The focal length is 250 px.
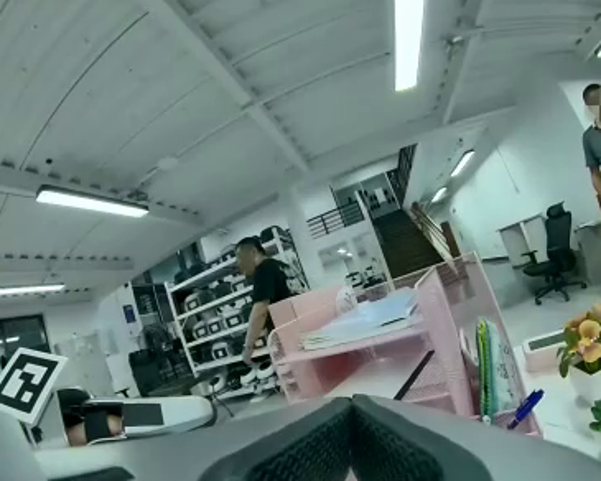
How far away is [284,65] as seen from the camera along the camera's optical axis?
6.257ft

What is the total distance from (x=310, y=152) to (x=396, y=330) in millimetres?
3317

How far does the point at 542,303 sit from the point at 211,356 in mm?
4439

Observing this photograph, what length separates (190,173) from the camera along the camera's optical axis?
9.734ft

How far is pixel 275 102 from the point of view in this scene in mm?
2313

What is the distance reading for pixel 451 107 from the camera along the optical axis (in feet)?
8.26

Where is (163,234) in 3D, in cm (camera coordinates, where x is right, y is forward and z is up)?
(-227.8, 406.7, 13.1)

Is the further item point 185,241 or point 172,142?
point 185,241

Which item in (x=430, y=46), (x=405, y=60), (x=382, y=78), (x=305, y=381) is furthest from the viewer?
(x=382, y=78)

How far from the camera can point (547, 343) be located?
0.32m

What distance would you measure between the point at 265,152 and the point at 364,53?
5.201 ft

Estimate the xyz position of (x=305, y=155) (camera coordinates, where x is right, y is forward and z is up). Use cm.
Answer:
(4.5, 335.3, 114.7)

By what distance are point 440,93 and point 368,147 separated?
3.804 feet

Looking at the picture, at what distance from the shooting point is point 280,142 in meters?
2.68

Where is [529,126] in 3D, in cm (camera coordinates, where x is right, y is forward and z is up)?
(295.8, 237.5, 169.1)

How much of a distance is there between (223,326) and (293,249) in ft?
4.88

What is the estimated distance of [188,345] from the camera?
343.2 centimetres

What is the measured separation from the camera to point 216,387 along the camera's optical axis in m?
3.09

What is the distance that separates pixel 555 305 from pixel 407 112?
292.7cm

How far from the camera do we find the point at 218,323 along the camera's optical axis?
3.46 meters

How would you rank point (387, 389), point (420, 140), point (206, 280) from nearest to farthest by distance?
1. point (387, 389)
2. point (420, 140)
3. point (206, 280)

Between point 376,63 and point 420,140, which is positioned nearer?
point 376,63

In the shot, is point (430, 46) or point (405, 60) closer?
point (405, 60)
